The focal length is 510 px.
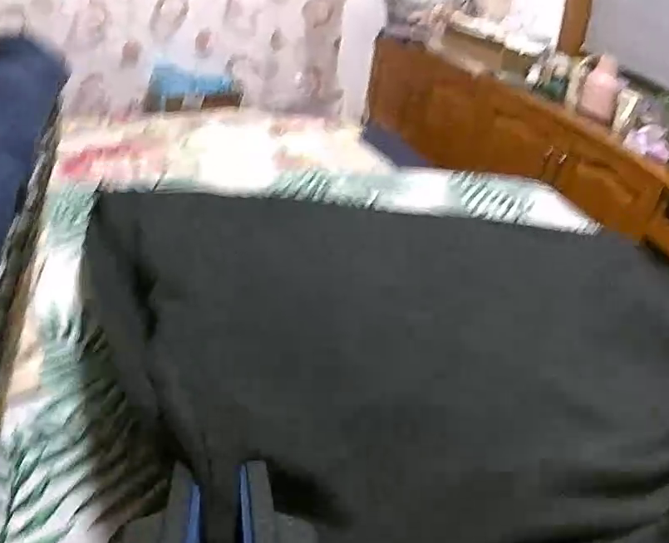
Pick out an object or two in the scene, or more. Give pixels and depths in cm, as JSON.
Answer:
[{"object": "wooden cabinet", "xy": [565, 160], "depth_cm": 153.4}, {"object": "palm-leaf bedspread", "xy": [2, 525], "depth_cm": 14.0}, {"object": "black garment", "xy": [399, 343], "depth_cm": 26.7}]

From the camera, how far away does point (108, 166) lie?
1.066 meters

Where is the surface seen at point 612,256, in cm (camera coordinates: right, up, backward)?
(26.9, 2.4, -44.8)

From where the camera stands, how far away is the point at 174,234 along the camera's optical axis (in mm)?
292

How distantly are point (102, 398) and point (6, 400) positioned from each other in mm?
44

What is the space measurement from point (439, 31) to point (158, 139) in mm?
1315

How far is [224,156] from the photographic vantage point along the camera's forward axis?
1216mm

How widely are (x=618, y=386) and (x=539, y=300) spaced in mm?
85

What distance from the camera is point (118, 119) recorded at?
135.1cm

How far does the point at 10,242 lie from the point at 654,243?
154.1 cm

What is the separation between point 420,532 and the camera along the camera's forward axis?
0.569ft

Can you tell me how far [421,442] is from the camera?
0.213m

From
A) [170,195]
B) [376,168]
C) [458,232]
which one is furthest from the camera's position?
[376,168]

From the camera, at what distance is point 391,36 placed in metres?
2.196

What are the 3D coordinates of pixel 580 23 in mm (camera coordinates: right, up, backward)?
(1057, 1040, -1790)

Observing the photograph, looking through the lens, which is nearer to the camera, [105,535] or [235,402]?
[105,535]

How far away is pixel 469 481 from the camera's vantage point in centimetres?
20.0

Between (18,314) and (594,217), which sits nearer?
(18,314)
